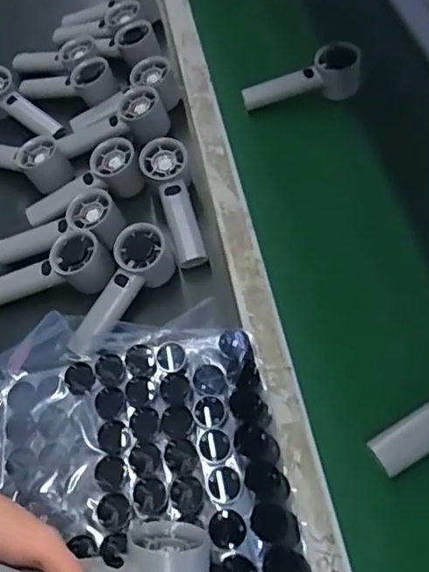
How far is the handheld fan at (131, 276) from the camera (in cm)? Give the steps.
Opposite edges: (145, 222), (85, 354)
Real span ≈ 16.0 cm
Span in pixels = sqrt((145 - 85)^2 + (354 - 222)^2) = 145 px
Focal length ≈ 560 px
Distance from the camera = focal length * real span / span in pixels = 560 * 16.0 / 145 = 61.8 cm
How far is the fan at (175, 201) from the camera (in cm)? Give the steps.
Opposite edges: (157, 138), (190, 269)
Real span ≈ 16.4 cm
Span in pixels = sqrt((190 - 157)^2 + (269 - 138)^2) = 135 px
Distance from the camera = focal length * real span / span in pixels = 560 * 16.4 / 135 = 68.0 cm
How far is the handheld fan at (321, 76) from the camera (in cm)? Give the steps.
Opposite edges: (242, 91), (361, 77)
Real span ≈ 16.7 cm
Span in pixels = sqrt((361 - 242)^2 + (91 - 77)^2) = 120 px
Distance from the camera = focal length * real span / span in pixels = 560 * 16.7 / 120 = 77.9 cm
